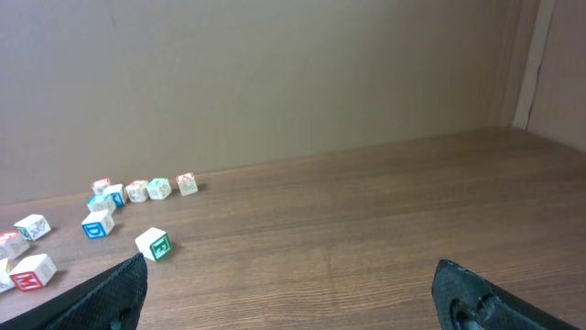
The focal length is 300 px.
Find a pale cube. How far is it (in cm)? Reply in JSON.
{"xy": [33, 227], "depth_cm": 47.9}
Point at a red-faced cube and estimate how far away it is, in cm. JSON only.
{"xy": [33, 271], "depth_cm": 36.9}
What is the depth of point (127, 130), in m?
0.578
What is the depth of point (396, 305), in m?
0.288
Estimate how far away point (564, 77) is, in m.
0.536
